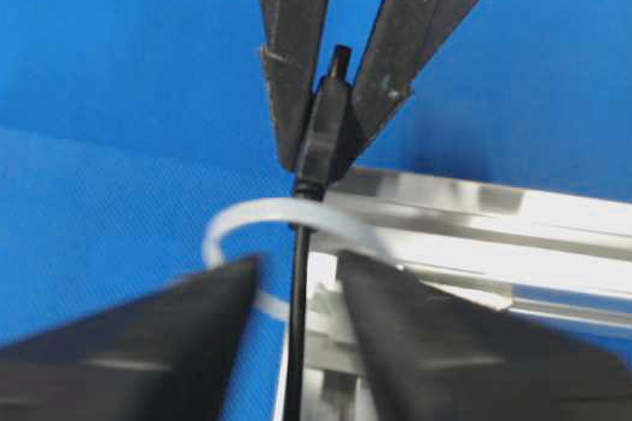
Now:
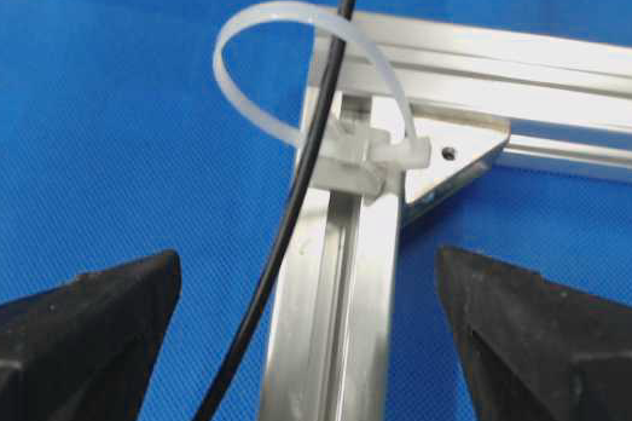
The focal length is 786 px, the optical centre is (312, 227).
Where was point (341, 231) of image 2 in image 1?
[337, 413]
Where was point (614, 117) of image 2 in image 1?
[621, 283]
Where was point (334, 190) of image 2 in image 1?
[328, 370]
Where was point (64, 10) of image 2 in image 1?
[51, 153]
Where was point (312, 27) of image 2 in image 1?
hidden
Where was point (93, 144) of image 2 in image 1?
[77, 300]
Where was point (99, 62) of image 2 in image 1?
[86, 209]
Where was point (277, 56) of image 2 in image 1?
hidden
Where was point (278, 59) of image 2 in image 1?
hidden
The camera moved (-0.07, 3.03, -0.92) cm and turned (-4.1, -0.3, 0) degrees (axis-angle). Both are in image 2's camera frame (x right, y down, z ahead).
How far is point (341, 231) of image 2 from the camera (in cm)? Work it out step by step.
Same point in image 1: (337, 413)
Lens distortion: small
Corrected for the turn = (337, 413) rotated by (4.1, 0.3, 0) degrees = (341, 355)
Parallax in y = 355 - 231 = 124 px
Pixels from centre = 355 - 227 = 128 px
Depth = (focal length · move down - pixels from centre · move ahead) / parallax = (786 · 3.03 - 128 · (-0.92)) / 124 = (2381.58 - (-117.76)) / 124 = 2499.34 / 124 = 20.2 cm
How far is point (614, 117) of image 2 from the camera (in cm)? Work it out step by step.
Same point in image 1: (621, 283)
Lens distortion: small
Corrected for the turn = (621, 283) rotated by (4.1, 0.3, 0) degrees = (625, 227)
Parallax in y = 227 - 117 = 110 px
Pixels from centre = 227 - 227 = 0 px
Depth = (focal length · move down - pixels from centre · move ahead) / parallax = (786 · 3.03 - 0 · (-0.92)) / 110 = (2381.58 - 0) / 110 = 2381.58 / 110 = 21.7 cm
